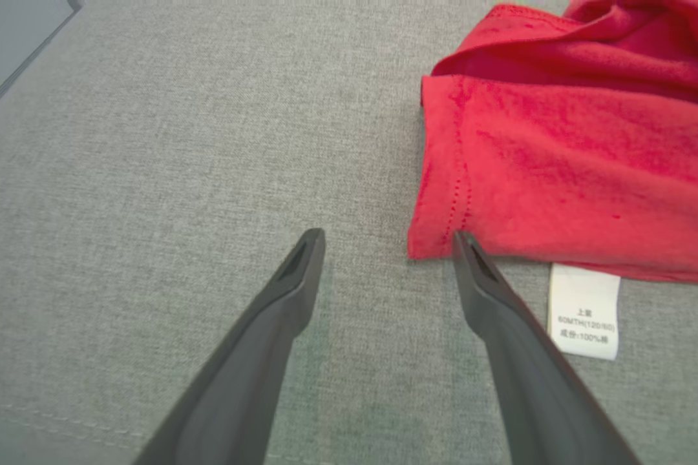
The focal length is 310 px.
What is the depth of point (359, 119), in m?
0.145
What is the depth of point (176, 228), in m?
0.125
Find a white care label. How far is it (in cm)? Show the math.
Location: (581, 325)
Edge pixels: (581, 354), (587, 270)
Apparent size = √((587 - 581)² + (354 - 270)²) = 84 px
Real size ≈ 3.2 cm
Distance from the camera = focal length × real size / apparent size = 310 × 3.2 / 84 = 11.8 cm
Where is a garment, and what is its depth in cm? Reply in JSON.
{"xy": [598, 170], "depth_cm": 10.8}
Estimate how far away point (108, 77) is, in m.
0.159
